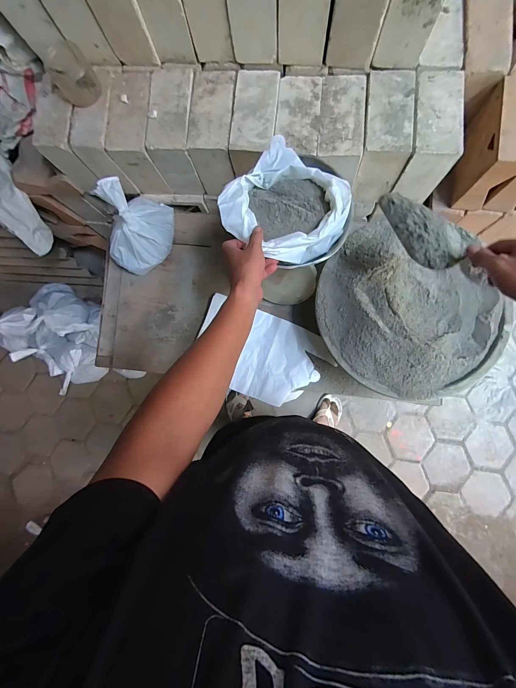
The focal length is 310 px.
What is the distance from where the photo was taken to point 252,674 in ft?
0.497

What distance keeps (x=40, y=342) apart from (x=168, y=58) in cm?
132.2

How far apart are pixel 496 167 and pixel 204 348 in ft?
2.549

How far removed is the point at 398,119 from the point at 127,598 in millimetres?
915

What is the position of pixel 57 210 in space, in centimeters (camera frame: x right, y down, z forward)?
(-72.3, -48.3, 110.2)

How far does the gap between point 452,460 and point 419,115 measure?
4.633ft

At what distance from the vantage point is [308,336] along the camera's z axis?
0.897 m

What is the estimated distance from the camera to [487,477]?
55.31 inches

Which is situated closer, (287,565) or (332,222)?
(287,565)

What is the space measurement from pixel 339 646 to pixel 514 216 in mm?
1098

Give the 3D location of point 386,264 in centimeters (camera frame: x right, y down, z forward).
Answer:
(28.7, -17.9, 68.2)

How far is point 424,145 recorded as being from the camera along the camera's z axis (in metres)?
0.674

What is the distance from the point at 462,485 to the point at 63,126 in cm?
201.4

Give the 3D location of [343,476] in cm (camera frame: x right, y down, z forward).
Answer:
(8.7, 13.4, 30.9)

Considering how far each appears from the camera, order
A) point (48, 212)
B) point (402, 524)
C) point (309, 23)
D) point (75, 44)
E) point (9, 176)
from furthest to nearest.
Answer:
point (48, 212) > point (9, 176) > point (75, 44) > point (309, 23) > point (402, 524)

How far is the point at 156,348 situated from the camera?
3.109 feet

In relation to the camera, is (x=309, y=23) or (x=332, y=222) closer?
(x=332, y=222)

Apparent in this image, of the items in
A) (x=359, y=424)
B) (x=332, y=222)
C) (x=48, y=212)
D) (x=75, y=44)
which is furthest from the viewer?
(x=359, y=424)

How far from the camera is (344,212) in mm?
578

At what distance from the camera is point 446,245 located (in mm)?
497

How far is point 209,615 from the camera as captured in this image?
169 millimetres

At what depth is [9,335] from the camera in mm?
1468

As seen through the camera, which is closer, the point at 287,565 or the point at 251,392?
the point at 287,565
